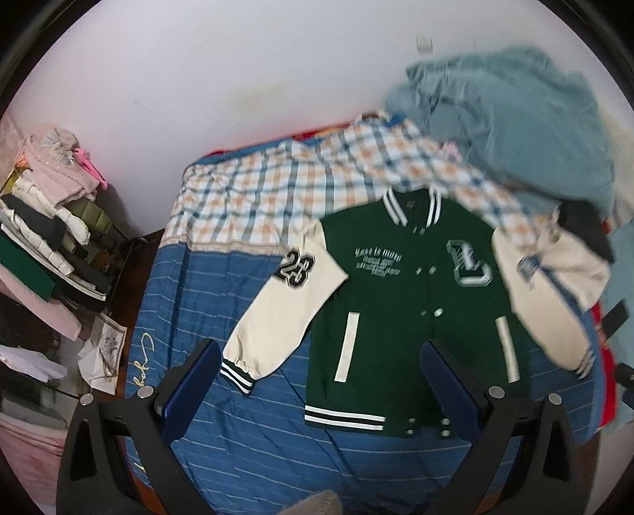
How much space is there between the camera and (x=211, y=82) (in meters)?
0.78

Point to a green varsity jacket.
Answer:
(411, 292)

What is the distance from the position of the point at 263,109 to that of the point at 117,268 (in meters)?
1.55

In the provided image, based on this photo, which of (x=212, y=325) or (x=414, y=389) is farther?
(x=212, y=325)

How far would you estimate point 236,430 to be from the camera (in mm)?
426

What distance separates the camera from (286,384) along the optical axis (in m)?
0.48

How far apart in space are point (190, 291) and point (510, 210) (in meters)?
1.01

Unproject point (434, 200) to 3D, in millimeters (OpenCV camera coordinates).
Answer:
(335, -195, 627)

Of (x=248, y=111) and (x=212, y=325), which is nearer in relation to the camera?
(x=212, y=325)

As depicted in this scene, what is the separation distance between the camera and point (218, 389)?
493 millimetres

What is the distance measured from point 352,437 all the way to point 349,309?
28.1cm

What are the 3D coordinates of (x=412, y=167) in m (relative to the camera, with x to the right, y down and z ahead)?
(0.307, -0.324, 0.701)

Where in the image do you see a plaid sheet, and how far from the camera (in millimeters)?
(278, 190), 827 millimeters

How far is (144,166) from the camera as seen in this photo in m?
1.08

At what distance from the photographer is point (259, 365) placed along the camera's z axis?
0.51 m

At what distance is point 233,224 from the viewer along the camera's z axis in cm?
78.2

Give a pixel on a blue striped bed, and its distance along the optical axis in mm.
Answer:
(254, 443), 403 mm

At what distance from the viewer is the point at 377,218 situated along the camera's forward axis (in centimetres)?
65.3

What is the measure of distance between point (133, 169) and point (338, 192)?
128.4cm

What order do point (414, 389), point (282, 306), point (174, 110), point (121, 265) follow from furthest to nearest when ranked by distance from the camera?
point (121, 265) > point (174, 110) > point (282, 306) > point (414, 389)
